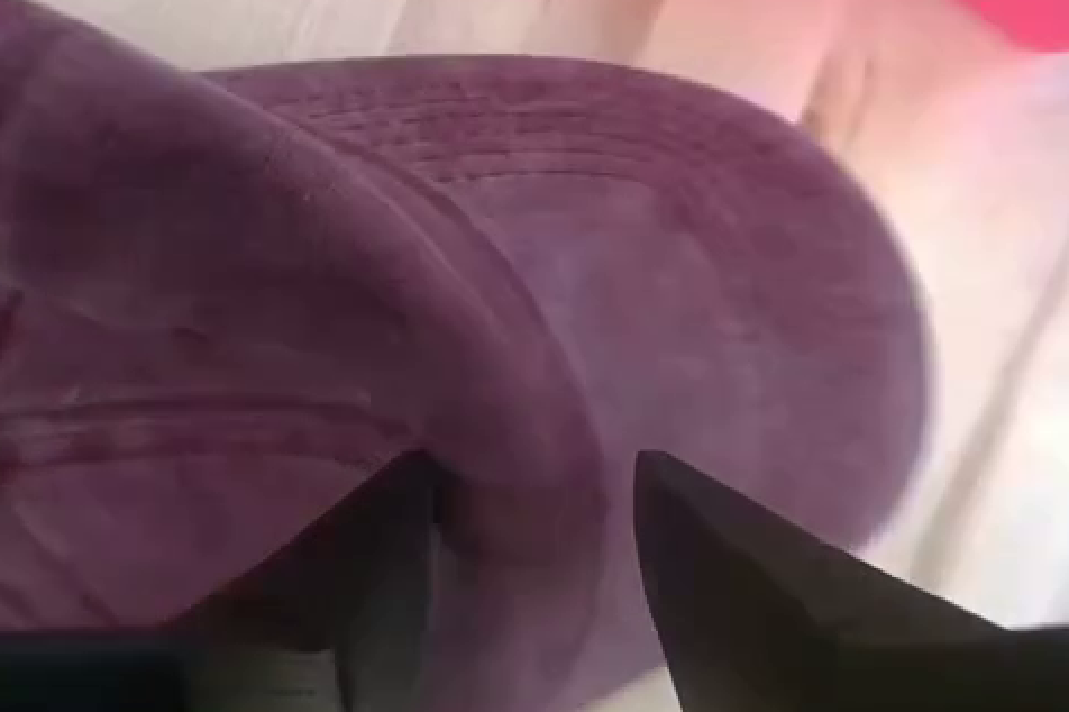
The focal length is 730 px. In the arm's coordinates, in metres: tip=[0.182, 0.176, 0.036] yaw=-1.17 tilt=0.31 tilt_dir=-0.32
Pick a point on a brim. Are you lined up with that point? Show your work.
Brim: at (746, 241)
Spot straight below the gripper: (526, 465)
Offset right in the picture ≈ 0.050 m
Offset up in the picture ≈ 0.036 m
Picture right, in the arm's axes = (cos(yaw), sin(yaw)) = (cos(-1.17), sin(-1.17)) = (0.390, -0.921)
Picture up, in the arm's axes = (-sin(yaw), cos(yaw)) = (0.921, 0.390)
Move = offset right · picture right + offset up · picture up = 0.050 · (0.390, -0.921) + 0.036 · (0.921, 0.390) = (0.053, -0.032) m
Goal = tip + move = (0.182, 0.176) + (0.053, -0.032) = (0.235, 0.144) m
Length of the move = √(0.053² + (-0.032)²) = 0.062 m
Lined up (within 0.02 m)? 0.062 ≥ 0.02, so no
